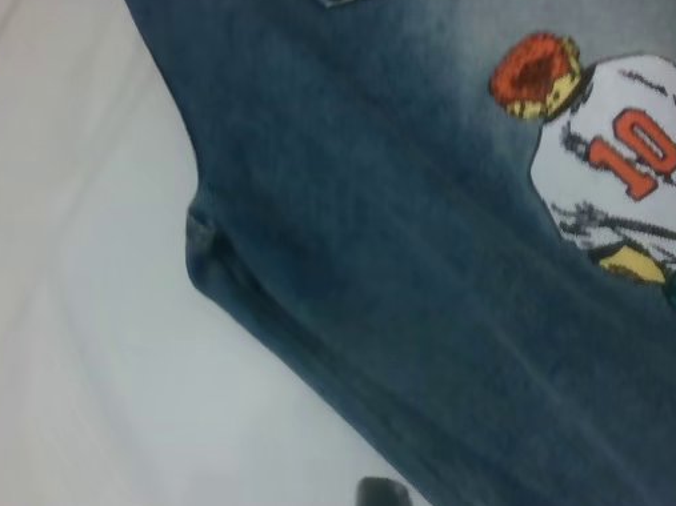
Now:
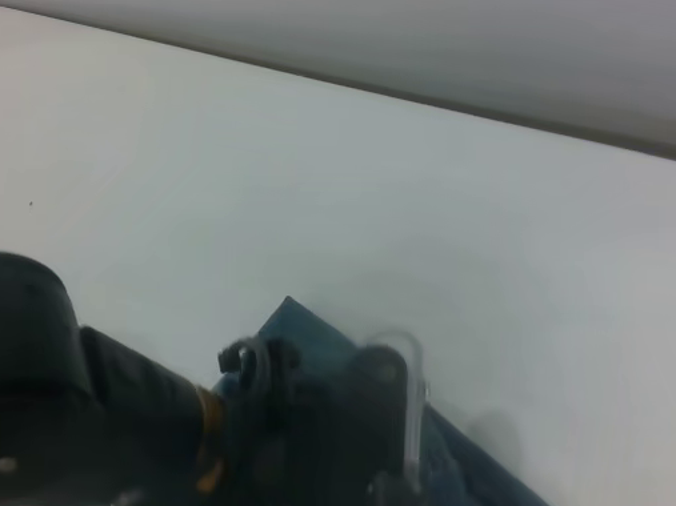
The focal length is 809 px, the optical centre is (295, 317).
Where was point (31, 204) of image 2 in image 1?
out of view
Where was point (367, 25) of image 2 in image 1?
out of view
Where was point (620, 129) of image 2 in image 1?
out of view
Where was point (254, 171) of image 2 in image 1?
out of view
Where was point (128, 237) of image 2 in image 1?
out of view
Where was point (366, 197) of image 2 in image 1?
out of view
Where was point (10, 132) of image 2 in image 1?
out of view
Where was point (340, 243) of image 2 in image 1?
out of view
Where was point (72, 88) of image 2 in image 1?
out of view
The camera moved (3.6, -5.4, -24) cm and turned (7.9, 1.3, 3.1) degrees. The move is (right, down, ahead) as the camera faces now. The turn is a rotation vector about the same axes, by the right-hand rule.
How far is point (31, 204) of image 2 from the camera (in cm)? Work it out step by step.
In image 1: out of view, so can't triangulate
Depth by eye: about 73.1 cm
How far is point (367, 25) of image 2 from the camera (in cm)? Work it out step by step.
In image 1: out of view, so can't triangulate
Depth by eye: about 62.0 cm
